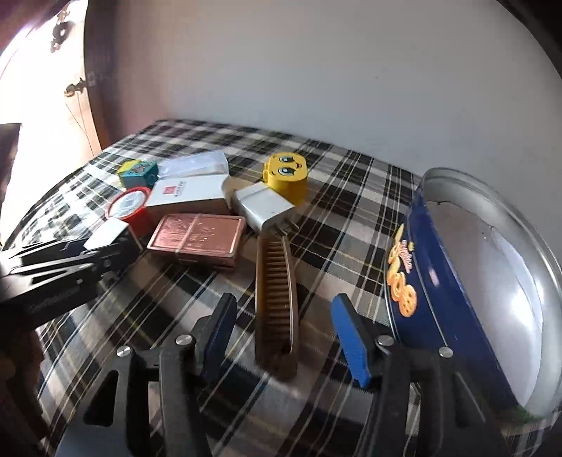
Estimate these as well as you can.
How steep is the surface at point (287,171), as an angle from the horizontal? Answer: 1 deg.
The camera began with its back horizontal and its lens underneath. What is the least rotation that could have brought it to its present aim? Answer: 46 deg.
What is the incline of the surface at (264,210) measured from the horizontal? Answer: 1 deg.
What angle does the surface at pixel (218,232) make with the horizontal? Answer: 4 deg.
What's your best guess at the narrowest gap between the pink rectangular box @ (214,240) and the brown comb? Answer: 1.3 cm.
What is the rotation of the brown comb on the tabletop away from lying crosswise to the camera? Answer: 88 deg.
